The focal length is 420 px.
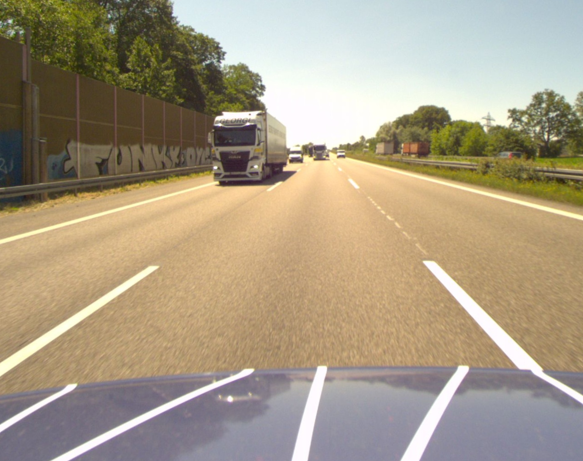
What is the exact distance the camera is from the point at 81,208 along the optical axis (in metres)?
14.9

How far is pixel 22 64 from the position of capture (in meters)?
15.8

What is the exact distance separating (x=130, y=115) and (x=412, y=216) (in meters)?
23.5

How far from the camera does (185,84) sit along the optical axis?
2502 inches

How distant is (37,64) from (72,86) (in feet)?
8.69

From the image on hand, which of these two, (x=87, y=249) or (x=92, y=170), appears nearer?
(x=87, y=249)

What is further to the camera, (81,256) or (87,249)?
(87,249)

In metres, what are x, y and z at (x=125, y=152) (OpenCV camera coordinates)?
(-10.65, -5.23, 27.65)

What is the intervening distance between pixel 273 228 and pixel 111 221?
4.82 metres

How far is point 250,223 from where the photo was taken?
10183 millimetres

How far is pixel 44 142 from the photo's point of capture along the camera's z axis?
16.8m

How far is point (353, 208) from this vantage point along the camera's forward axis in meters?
11.9

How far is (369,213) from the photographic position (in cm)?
1082

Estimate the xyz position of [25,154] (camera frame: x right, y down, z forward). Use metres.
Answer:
(-9.95, -2.95, 16.34)

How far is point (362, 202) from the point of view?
13.5 m

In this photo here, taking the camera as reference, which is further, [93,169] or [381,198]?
[93,169]

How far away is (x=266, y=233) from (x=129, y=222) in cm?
422

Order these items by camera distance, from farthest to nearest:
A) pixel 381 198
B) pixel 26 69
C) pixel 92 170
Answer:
pixel 92 170
pixel 26 69
pixel 381 198

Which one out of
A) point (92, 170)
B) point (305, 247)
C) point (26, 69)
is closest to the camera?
point (305, 247)

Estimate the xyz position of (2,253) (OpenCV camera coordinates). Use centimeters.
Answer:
(-523, 35, 825)

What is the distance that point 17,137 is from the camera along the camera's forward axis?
52.7 ft

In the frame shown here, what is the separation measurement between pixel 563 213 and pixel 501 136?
71.7 metres

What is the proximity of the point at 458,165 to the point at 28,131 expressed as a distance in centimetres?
2103
